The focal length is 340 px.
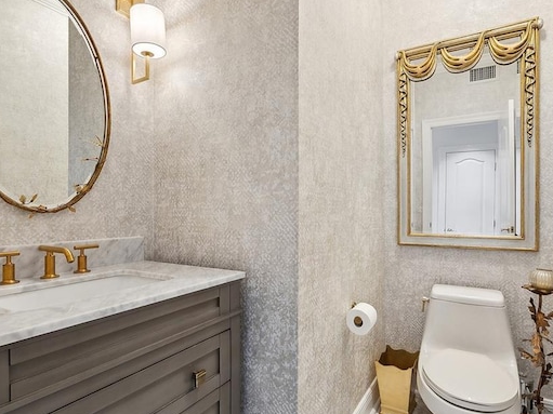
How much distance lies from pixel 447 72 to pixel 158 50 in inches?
66.0

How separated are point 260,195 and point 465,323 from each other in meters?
1.40

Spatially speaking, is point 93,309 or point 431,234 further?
point 431,234

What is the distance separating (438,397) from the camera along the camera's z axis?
4.78 feet

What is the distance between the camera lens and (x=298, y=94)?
49.4 inches

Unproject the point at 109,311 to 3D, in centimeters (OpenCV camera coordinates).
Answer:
(-42, 26, 87)

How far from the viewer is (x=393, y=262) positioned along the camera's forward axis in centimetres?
220

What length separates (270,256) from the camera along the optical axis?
132cm

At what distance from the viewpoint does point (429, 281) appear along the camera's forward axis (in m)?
2.10

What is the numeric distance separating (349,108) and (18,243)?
1509 millimetres

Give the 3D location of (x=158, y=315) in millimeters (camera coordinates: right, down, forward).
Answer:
(-346, 319, 1013)

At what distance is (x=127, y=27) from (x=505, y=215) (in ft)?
7.33

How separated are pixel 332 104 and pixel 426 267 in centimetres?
125

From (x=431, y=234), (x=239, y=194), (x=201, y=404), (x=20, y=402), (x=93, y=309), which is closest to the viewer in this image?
(x=20, y=402)

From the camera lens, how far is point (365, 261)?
1.90m

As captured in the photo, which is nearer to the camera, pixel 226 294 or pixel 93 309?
pixel 93 309

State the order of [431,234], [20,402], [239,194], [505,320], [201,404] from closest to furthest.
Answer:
[20,402] → [201,404] → [239,194] → [505,320] → [431,234]

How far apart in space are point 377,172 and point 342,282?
0.84 metres

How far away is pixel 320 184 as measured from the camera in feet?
4.65

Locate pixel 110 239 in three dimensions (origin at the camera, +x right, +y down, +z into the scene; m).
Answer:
(-0.73, 0.14, 1.54)

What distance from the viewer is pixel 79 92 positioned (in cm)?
143

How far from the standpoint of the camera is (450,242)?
79.8 inches
